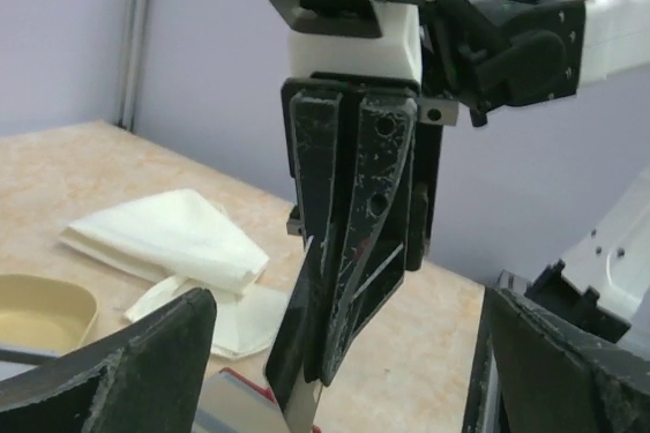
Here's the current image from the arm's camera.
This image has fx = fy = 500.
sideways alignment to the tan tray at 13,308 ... Left by 283 millimeters.
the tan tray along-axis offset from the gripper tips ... 140 millimeters.
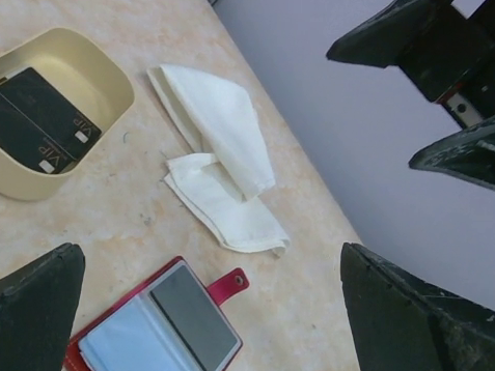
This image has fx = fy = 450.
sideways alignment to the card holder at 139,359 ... Left by 52 millimeters.
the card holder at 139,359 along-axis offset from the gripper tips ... 39 millimeters.
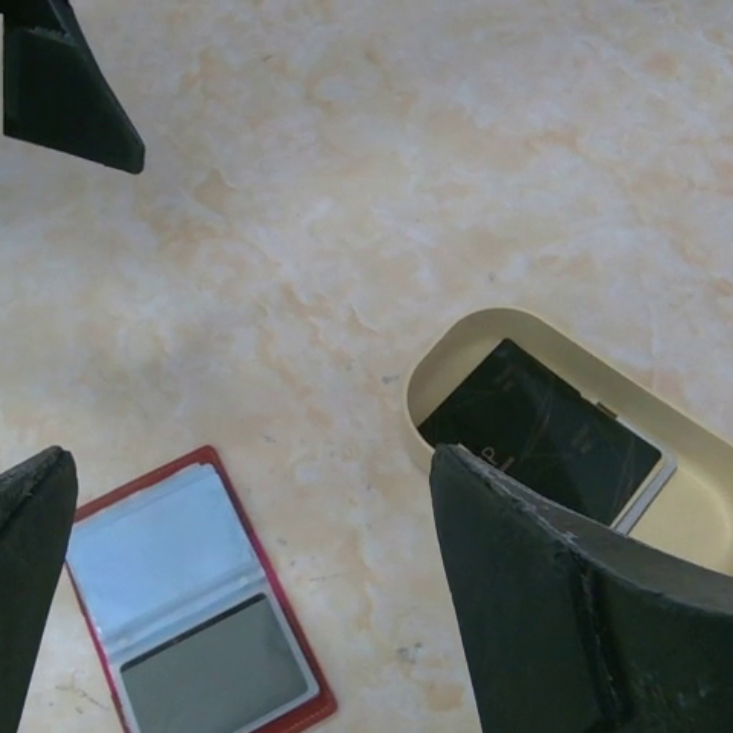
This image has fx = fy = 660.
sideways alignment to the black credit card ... Right by 142 millimeters.
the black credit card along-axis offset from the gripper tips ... 140 millimeters.
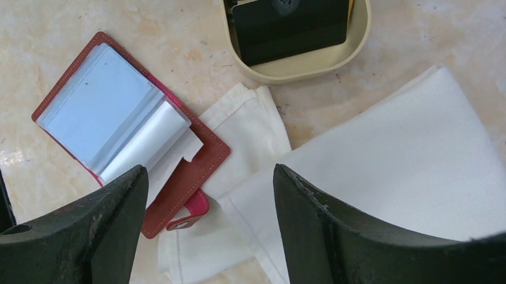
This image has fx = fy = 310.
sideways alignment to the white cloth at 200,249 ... Left by 11 millimeters.
